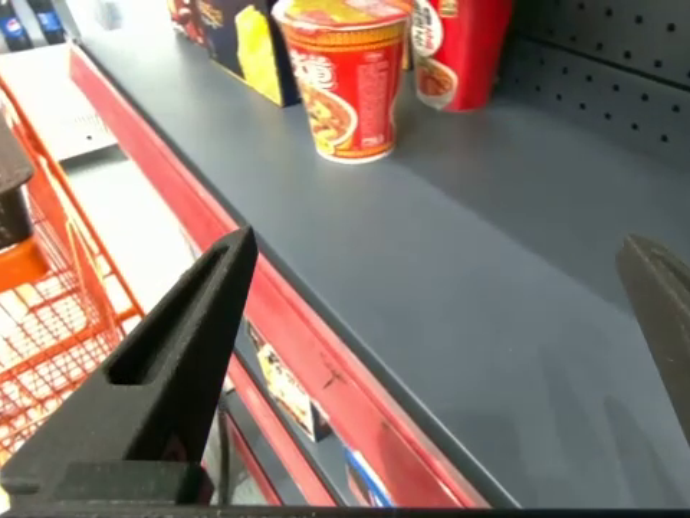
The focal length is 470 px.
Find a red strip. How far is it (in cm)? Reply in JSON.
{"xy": [374, 426], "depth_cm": 21.9}
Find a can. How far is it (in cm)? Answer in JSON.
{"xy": [457, 26], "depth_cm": 34.0}
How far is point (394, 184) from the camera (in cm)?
32.5
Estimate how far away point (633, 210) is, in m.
0.303
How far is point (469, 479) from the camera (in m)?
0.191
